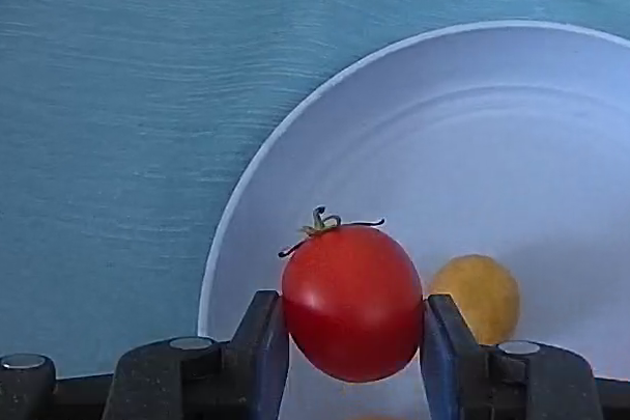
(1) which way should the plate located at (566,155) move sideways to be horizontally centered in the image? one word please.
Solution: left
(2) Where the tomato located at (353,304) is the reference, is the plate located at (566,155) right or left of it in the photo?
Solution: right
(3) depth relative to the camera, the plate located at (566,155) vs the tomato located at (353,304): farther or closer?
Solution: farther
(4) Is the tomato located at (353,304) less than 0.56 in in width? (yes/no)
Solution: no
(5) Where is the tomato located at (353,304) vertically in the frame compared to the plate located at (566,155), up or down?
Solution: down
